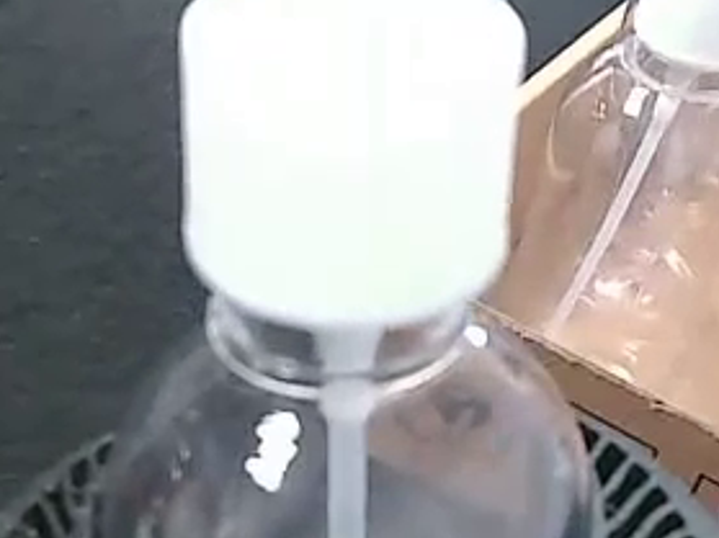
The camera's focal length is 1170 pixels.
1. From where the camera stands, is the spot at (x=16, y=410) or the spot at (x=292, y=235) closer? Answer in a sentence.
The spot at (x=292, y=235) is closer.
2. Guess how far the spot at (x=563, y=312) is from the lens. Tell me briefly.
Roughly 10.6 in from the viewpoint.
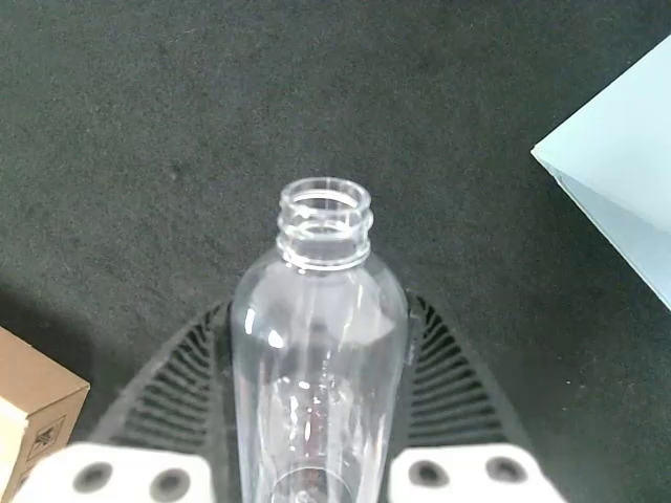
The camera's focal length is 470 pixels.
3. From where the camera stands, is the cardboard box @ (x=31, y=420) or the light blue sheet @ (x=619, y=178) closer? Answer in a sentence.
The light blue sheet is closer.
4. Guess how far the spot at (x=95, y=248) is from the lens. Tell me briefly.
Roughly 11.9 in from the viewpoint.
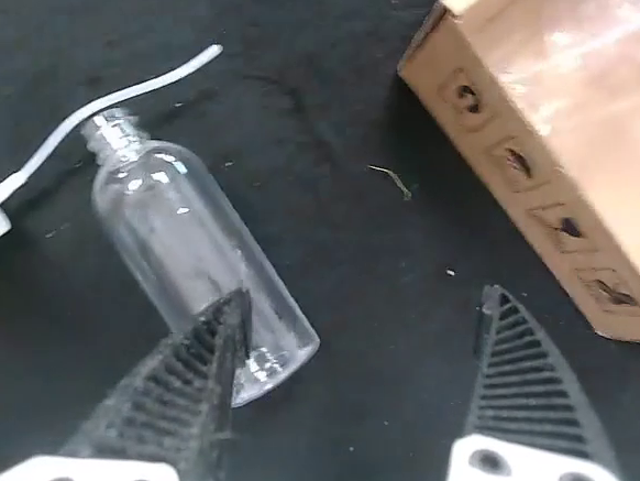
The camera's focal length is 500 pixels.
5. From where the camera stands, is the spot at (x=10, y=281) or the box @ (x=555, y=123) closer? Answer in a sentence.
The spot at (x=10, y=281) is closer.
6. Guess how far the spot at (x=18, y=183) is from the lens. Tell me briefly.
Roughly 7.6 in from the viewpoint.
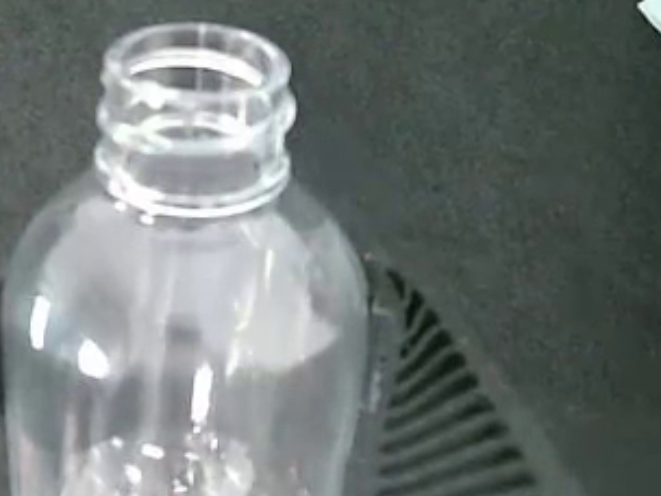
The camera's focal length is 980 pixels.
7. Guess how far the spot at (x=446, y=64) is from the lens. Tell me briefly.
Roughly 10.0 in from the viewpoint.
